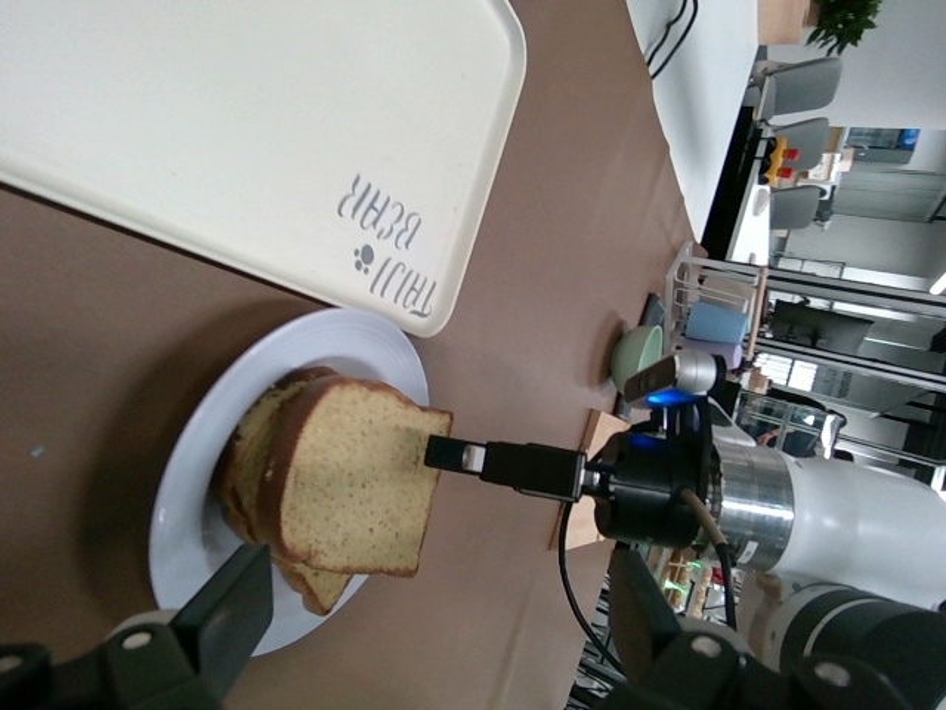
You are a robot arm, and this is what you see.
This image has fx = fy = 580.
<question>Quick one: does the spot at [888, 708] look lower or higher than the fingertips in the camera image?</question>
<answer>Lower</answer>
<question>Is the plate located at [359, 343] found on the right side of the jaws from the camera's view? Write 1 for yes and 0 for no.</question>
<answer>0</answer>
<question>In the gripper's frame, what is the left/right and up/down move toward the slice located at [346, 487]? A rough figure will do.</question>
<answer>Left: 6 cm, down: 2 cm</answer>
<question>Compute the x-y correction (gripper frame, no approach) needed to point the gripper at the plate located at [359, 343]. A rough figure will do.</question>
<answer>Left: 6 cm, up: 6 cm</answer>
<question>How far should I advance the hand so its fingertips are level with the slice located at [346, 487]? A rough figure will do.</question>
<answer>15 cm</answer>
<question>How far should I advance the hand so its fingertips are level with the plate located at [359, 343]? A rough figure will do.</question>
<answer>20 cm</answer>
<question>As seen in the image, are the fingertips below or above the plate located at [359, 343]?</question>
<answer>Below</answer>
